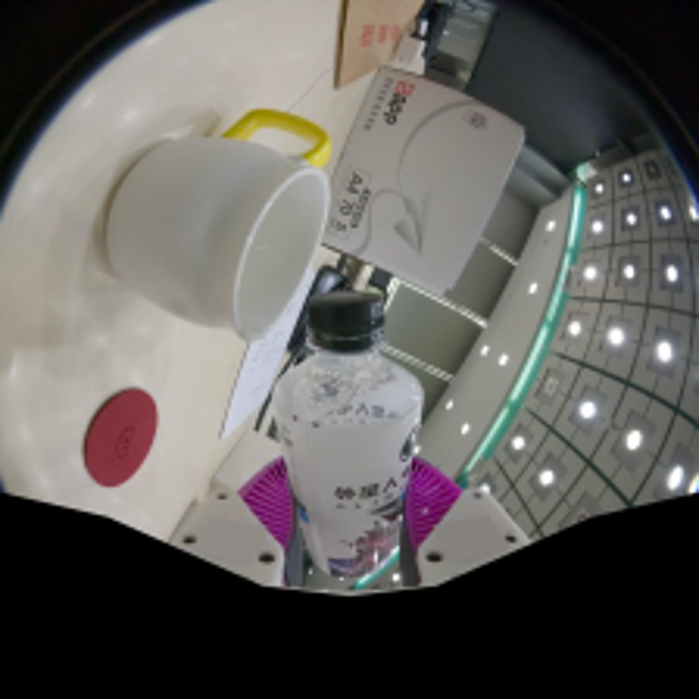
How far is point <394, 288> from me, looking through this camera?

16.2 feet

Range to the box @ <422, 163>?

1.0 feet

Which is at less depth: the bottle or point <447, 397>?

The bottle

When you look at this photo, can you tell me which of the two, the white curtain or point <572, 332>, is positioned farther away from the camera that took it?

No white curtain in this image

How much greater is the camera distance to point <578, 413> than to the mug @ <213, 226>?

5.6 feet

